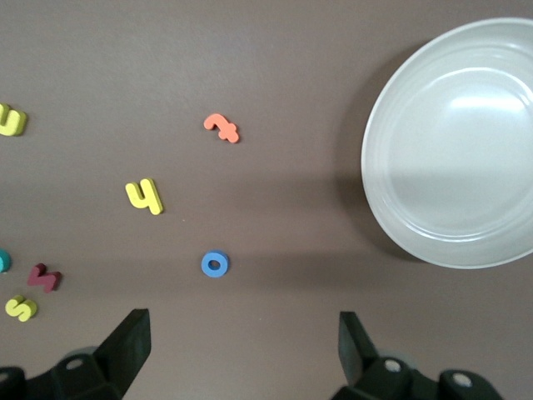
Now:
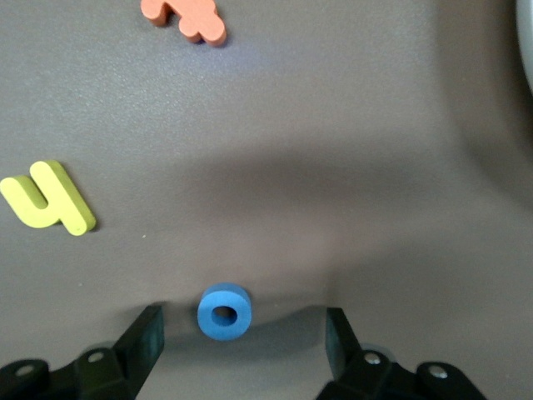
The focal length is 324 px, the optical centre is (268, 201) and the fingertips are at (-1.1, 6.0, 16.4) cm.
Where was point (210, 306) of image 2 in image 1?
[208, 259]
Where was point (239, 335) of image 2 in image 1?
[220, 275]
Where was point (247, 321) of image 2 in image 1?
[225, 269]
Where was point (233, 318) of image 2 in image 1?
[218, 267]
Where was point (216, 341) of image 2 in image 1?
[208, 276]
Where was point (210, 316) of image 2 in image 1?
[207, 264]
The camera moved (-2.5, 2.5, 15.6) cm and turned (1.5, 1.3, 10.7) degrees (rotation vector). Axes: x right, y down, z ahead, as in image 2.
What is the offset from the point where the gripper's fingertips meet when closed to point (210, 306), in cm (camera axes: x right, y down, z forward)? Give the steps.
Same point in image 1: (208, 259)
Lens distortion: small
Corrected for the turn = (208, 259) rotated by (-1.5, -1.3, -10.7) degrees = (213, 279)
Shift in y = 279 - 306 = -27 px
Pixels from centre = 279 - 201 = 78 px
Depth = (focal length * move down - pixels from centre * move ahead) / shift = (324 * 2.5 - 78 * 15.6) / (-27) = (810 - 1216.8) / (-27) = -406.8 / (-27) = 15.1 cm
Right of the camera = (x - centre x) * depth / focal length = (210 - 268) * 15.1 / 324 = -2.7 cm
Down from the camera = (y - centre y) * depth / focal length = (306 - 201) * 15.1 / 324 = 4.9 cm
Offset = (right, down, depth) - fingertips = (-2.7, 4.9, 15.1) - (-1.1, 6.0, 16.4) = (-1.6, -1.1, -1.3) cm
Is that point where the fingertips would close? maybe
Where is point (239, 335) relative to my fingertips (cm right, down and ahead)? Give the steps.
Same point in image 1: (220, 275)
Lens distortion: small
Corrected for the turn = (220, 275) rotated by (-1.5, -1.3, -10.7) degrees = (228, 293)
Shift in y = 293 - 335 = -42 px
Pixels from centre = 293 - 201 = 92 px
Depth = (focal length * move down - pixels from centre * move ahead) / shift = (324 * 2.5 - 92 * 15.6) / (-42) = (810 - 1435.2) / (-42) = -625.2 / (-42) = 14.9 cm
Right of the camera = (x - centre x) * depth / focal length = (239 - 268) * 14.9 / 324 = -1.3 cm
Down from the camera = (y - centre y) * depth / focal length = (335 - 201) * 14.9 / 324 = 6.2 cm
Offset = (right, down, depth) - fingertips = (-1.3, 6.2, 14.9) - (-1.1, 6.0, 16.4) = (-0.2, 0.2, -1.5) cm
Is that point where the fingertips would close? yes
